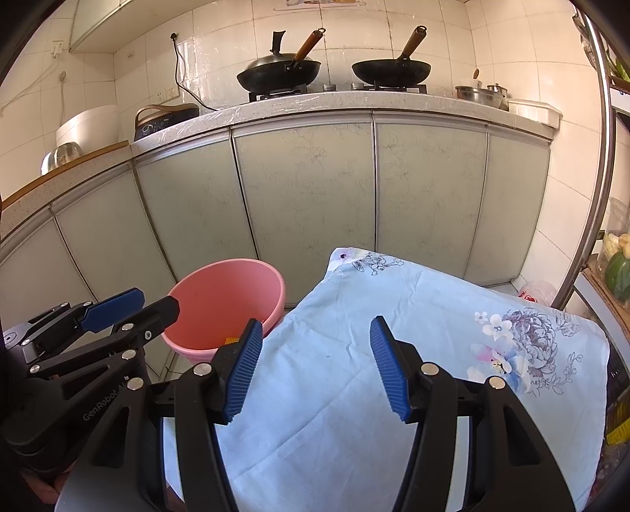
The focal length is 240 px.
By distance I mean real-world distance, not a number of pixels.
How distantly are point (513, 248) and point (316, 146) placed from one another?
91.2cm

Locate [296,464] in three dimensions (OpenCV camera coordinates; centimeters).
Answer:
(-1.8, 19.3, 16.8)

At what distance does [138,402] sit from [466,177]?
0.862 m

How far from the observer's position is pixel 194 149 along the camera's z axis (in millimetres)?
601

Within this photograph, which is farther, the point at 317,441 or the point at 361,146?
the point at 361,146

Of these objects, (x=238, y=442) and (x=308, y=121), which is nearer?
(x=238, y=442)

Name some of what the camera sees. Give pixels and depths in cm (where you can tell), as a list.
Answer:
- cloth [354, 355]: 27.4 cm
- small orange scrap [230, 340]
- bucket [221, 292]: 46.6 cm

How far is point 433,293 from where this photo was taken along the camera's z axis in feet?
1.091

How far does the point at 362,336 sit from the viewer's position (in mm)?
295

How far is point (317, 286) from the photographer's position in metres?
0.377

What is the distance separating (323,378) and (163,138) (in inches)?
29.60

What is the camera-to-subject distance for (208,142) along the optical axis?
0.594 m

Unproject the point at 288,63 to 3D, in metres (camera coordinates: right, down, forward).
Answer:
(-0.092, -0.648, 0.600)

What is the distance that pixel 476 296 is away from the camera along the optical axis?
0.305 m

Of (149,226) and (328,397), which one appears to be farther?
(149,226)

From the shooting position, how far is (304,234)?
0.769m

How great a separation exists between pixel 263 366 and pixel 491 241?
93.3 cm

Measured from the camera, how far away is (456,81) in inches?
34.03
